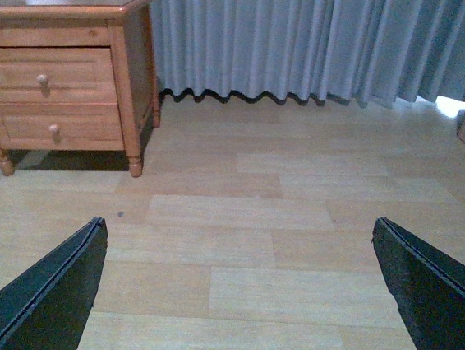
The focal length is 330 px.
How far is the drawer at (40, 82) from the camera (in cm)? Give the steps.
True size ≈ 13.1 cm
Edge pixels: (40, 48), (40, 101)
Apparent size = 101 - 48 = 53 px
Distance from the camera = focal length * true size / apparent size = 330 * 13.1 / 53 = 81.6 cm
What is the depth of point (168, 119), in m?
1.387
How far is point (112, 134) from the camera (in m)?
0.841
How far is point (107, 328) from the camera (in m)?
0.617
